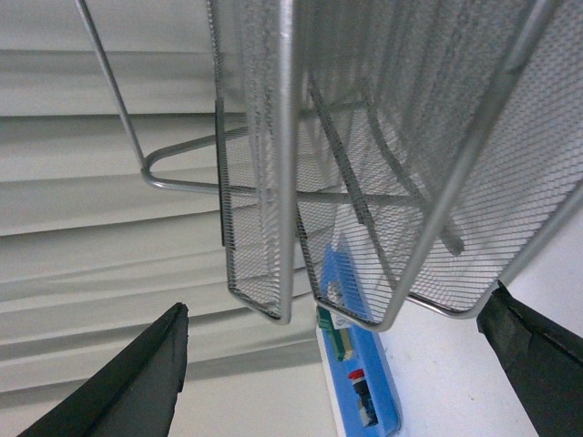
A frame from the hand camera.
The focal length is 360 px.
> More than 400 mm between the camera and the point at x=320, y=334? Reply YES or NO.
YES
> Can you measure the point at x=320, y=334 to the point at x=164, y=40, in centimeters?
80.6 cm
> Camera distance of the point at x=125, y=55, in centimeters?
36.0 cm
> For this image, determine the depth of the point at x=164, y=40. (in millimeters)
358 mm
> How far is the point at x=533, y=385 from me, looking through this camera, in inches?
3.3 in
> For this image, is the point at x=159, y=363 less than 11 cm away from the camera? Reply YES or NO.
YES
